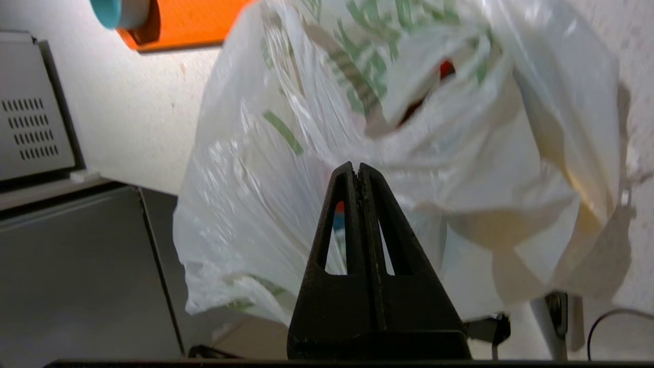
How much more distant from the viewpoint is the surface at (31,117) than the surface at (619,269)?
A: 55 centimetres B: 104 centimetres C: 29 centimetres
Answer: A
In this picture, how far from the camera is the surface at (627,285)?
A: 27 centimetres B: 267 centimetres C: 58 centimetres D: 124 centimetres
Answer: A
the depth at the surface at (61,322)?
A: 81 centimetres B: 41 centimetres
Answer: A
